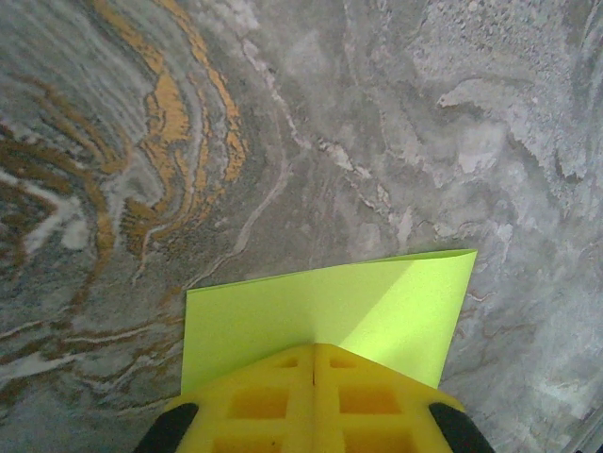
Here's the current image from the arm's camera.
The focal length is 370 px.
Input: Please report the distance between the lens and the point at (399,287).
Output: Approximately 0.10 m.
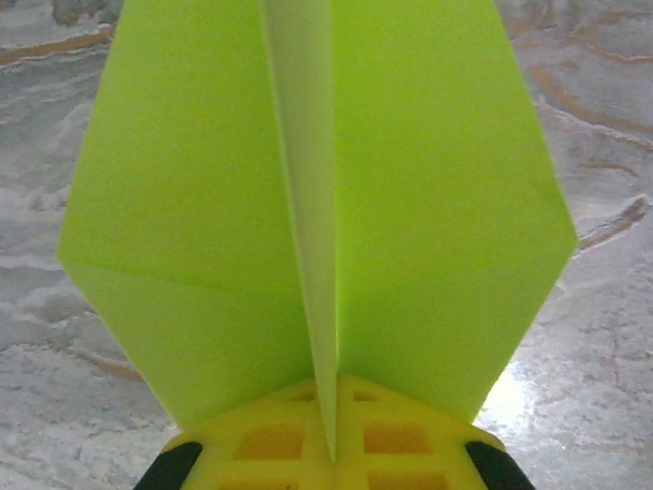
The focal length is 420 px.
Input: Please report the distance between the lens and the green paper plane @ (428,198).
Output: Approximately 0.08 m.
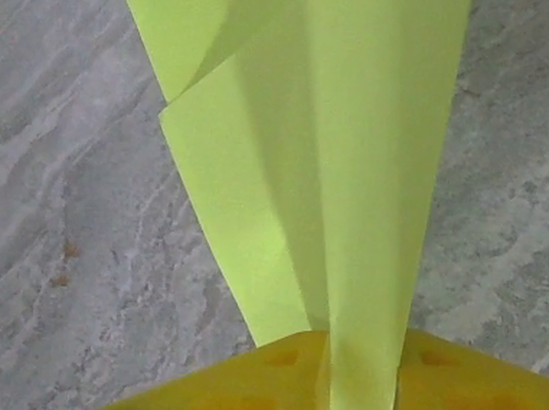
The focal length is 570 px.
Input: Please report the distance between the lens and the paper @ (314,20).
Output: Approximately 0.10 m.
